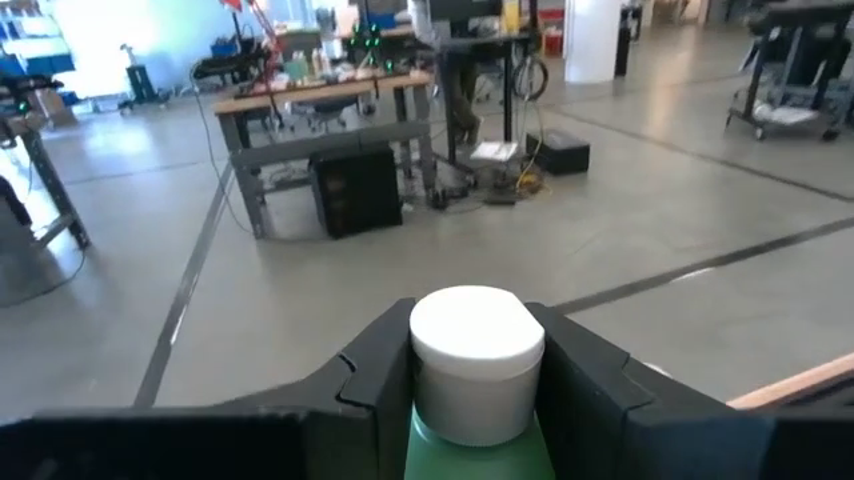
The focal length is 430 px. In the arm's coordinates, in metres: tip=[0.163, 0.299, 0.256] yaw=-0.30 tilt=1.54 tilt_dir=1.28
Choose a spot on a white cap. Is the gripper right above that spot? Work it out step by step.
White cap: at (475, 350)
Going straight down, the gripper lands at: (470, 319)
Error right in the image ≈ 0.000 m
Error up in the image ≈ -0.026 m
Image right, in the arm's axes = (cos(yaw), sin(yaw)) = (cos(-0.30), sin(-0.30)) = (0.955, -0.296)
Image up, in the arm's axes = (-sin(yaw), cos(yaw)) = (0.296, 0.955)
Move = error right × image right + error up × image up = 0.000 × (0.955, -0.296) + (-0.026) × (0.296, 0.955) = (-0.008, -0.025) m
Goal = tip + move = (0.163, 0.299) + (-0.008, -0.025) = (0.155, 0.274) m
Distance to move = √((-0.008)² + (-0.025)²) = 0.026 m
Lined up (within 0.02 m)? 0.026 ≥ 0.02, so no
